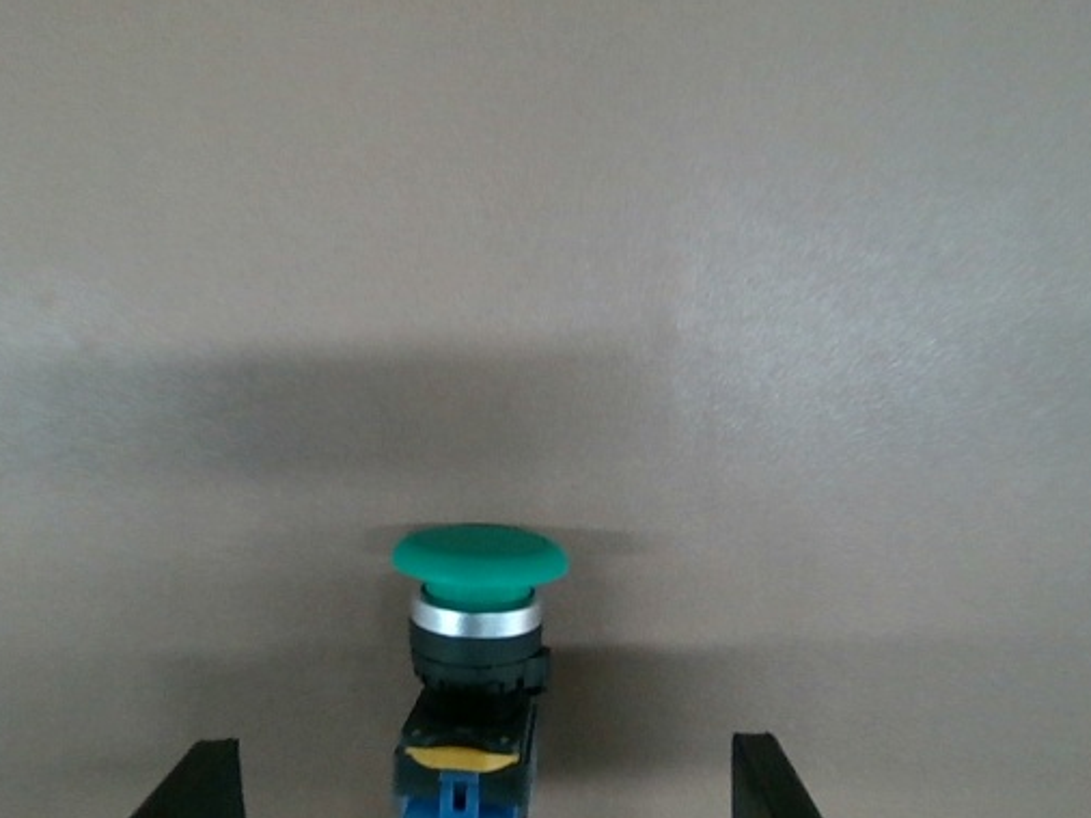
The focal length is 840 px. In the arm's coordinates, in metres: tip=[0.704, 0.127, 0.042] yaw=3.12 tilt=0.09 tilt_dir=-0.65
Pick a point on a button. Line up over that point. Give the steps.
Button: at (468, 756)
Spot straight below the gripper: (496, 721)
Gap right in the picture: about -0.005 m
Gap up in the picture: about -0.006 m
Picture right, in the arm's axes = (cos(yaw), sin(yaw)) = (cos(3.12), sin(3.12)) = (-1.000, 0.022)
Picture up, in the arm's axes = (-sin(yaw), cos(yaw)) = (-0.022, -1.000)
Move = gap right * picture right + gap up * picture up = -0.005 * (-1.000, 0.022) + (-0.006) * (-0.022, -1.000) = (0.005, 0.006) m
Goal = tip + move = (0.704, 0.127) + (0.005, 0.006) = (0.709, 0.133) m
Distance to move = sqrt(0.005^2 + 0.006^2) = 0.008 m
Lined up to begin with (within 0.02 m)? 0.008 < 0.02, so yes
